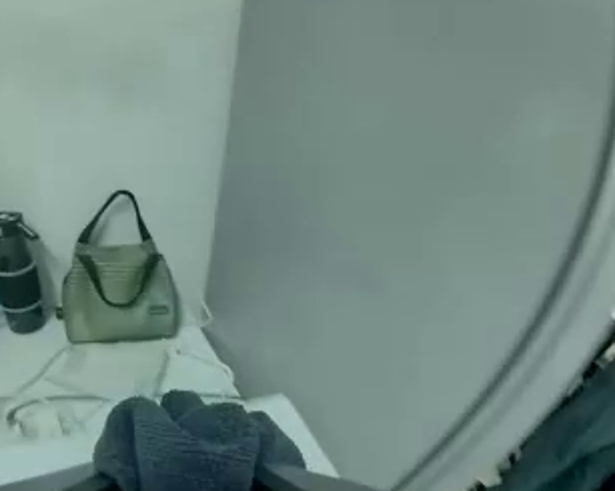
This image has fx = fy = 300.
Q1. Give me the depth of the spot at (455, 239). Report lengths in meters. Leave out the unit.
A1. 0.314

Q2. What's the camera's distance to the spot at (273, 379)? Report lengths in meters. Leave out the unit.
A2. 0.485

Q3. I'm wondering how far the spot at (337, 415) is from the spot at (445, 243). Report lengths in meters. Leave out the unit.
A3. 0.268

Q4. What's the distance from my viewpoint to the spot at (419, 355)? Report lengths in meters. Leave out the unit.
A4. 0.338

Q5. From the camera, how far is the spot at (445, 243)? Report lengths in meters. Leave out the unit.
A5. 0.321

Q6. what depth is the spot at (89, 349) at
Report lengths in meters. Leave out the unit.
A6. 0.419

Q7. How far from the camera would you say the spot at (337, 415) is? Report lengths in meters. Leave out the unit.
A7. 0.401

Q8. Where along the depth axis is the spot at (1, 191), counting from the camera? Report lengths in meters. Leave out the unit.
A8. 0.373

